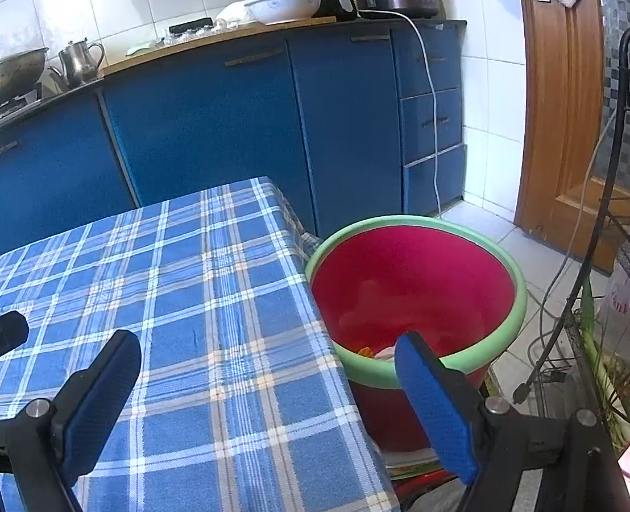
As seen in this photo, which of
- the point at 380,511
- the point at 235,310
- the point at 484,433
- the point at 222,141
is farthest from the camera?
the point at 222,141

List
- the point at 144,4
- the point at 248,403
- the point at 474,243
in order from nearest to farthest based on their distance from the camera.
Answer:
the point at 248,403 < the point at 474,243 < the point at 144,4

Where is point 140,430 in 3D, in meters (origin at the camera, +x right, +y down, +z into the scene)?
(-0.127, 0.136, 0.217)

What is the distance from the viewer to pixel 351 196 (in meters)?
1.107

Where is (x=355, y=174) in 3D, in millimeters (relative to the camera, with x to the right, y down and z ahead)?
(129, -254, 1072)

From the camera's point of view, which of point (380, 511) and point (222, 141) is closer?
point (380, 511)

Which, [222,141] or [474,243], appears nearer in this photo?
[474,243]

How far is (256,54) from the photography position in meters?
0.724

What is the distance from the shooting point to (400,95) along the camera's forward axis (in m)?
1.034

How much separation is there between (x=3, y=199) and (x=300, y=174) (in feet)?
2.543

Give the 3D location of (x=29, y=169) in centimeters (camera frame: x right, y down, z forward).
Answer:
(-60.4, -18.0, 54.5)

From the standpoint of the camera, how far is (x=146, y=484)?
182mm

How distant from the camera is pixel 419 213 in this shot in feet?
4.418

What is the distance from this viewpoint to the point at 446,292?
0.470 meters

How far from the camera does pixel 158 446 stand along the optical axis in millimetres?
207

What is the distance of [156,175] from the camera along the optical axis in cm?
72.8

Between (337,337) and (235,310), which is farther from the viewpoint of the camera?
(337,337)

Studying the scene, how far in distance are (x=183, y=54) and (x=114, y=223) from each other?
0.410m

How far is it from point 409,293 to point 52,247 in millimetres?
594

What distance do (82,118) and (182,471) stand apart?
2.304ft

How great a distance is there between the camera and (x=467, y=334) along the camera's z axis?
0.462 metres

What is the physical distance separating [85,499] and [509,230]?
4.871ft

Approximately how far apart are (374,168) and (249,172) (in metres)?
0.446
